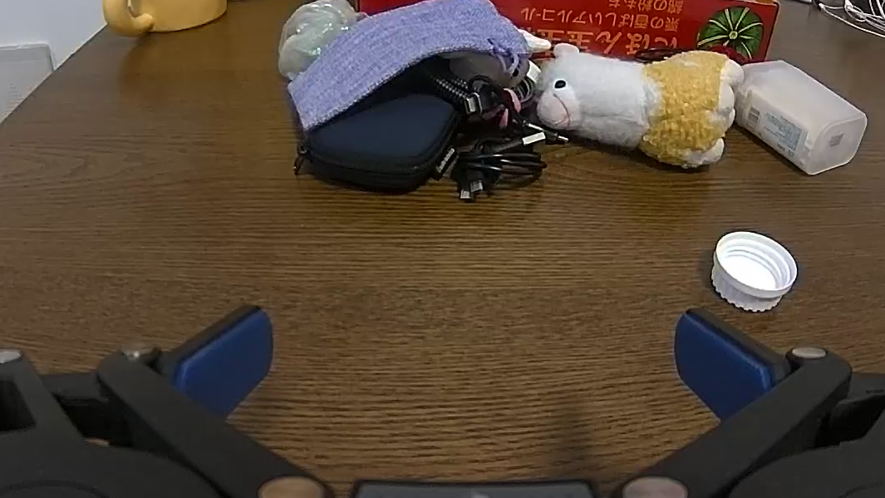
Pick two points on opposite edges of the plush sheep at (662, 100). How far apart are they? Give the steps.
Physical span ≈ 11.8 cm
Opposite edges: (540, 73), (733, 117)
Span in pixels = √((733 − 540)² + (117 − 73)²) = 198 px
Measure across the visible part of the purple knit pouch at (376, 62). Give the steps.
Physical span ≈ 14.4 cm
Opposite edges: (288, 87), (512, 24)
Span in pixels = √((512 − 288)² + (87 − 24)²) = 233 px
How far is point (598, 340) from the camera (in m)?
0.243
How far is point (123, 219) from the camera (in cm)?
28.4
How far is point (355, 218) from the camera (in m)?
0.301
